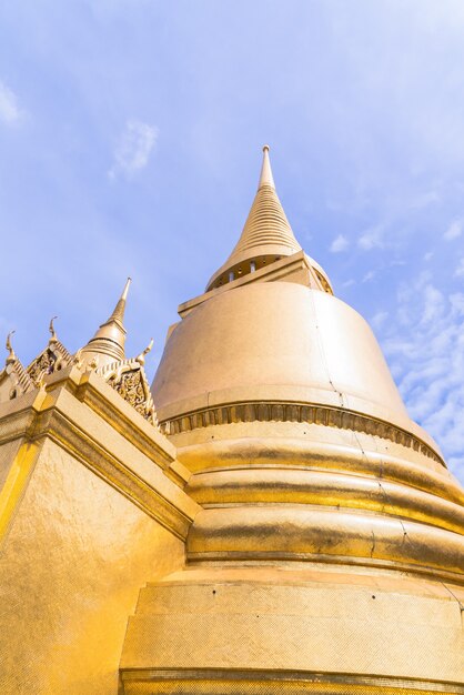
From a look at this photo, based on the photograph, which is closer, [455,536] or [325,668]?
[325,668]

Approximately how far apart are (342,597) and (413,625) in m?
0.35

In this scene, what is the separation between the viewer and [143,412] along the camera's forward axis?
3783 millimetres

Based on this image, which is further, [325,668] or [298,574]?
[298,574]

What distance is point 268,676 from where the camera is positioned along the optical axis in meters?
2.52

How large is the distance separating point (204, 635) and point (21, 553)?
3.16 ft

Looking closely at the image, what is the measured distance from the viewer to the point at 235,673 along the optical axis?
2.54m

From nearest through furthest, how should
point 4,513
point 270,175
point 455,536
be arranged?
1. point 4,513
2. point 455,536
3. point 270,175

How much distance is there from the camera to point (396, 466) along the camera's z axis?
4.02m

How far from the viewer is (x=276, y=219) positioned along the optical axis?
32.4 ft

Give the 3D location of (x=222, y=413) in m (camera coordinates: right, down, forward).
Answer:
(-0.07, 0.52, 4.41)

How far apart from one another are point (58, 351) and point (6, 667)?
2.05 m

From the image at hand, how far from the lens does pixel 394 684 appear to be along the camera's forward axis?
98.0 inches

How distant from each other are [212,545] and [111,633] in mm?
819

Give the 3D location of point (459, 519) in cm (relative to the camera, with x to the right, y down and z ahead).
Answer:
(163, 123, 399)

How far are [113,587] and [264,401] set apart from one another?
1877mm

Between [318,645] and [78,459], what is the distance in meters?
1.48

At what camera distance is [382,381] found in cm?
533

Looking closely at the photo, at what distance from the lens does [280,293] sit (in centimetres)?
581

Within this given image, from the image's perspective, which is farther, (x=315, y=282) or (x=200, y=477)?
(x=315, y=282)

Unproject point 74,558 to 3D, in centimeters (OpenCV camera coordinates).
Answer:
(-76, 102, 269)

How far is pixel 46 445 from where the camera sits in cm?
274

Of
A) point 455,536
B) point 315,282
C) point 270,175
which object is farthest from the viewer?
point 270,175
